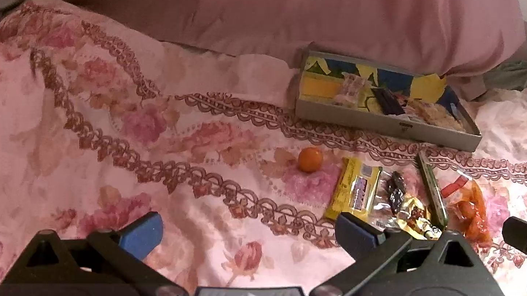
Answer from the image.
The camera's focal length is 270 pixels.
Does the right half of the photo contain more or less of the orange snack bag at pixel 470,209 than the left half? more
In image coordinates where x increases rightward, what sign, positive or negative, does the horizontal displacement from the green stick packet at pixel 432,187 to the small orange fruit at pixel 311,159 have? negative
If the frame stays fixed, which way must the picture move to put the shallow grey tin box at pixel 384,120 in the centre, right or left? left
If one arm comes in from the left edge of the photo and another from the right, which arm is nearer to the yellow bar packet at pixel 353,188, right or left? right
